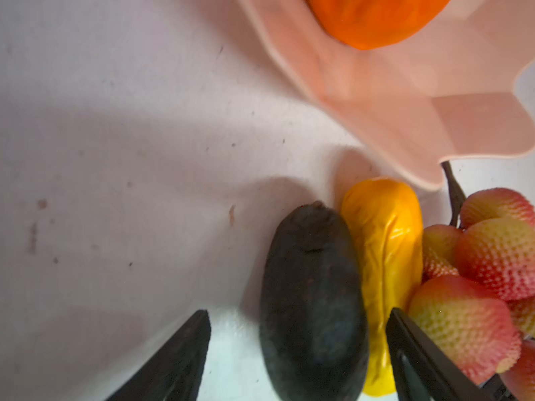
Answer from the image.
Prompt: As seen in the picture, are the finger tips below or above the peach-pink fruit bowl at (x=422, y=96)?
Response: Below.

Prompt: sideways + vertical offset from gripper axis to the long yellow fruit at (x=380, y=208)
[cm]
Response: Right: 4.4 cm; up: 3.4 cm.

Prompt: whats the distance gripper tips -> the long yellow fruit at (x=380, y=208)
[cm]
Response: 6.5 cm.

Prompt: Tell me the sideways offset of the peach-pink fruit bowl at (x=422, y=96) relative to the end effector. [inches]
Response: Right: 3.2 in.

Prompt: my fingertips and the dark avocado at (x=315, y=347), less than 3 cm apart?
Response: Yes.

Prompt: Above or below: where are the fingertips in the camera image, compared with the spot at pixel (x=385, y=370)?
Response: Above.

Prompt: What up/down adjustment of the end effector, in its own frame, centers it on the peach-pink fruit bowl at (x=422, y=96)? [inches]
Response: Up: 3.1 in.

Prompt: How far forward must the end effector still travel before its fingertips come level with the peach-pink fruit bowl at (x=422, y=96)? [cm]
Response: 8.6 cm.

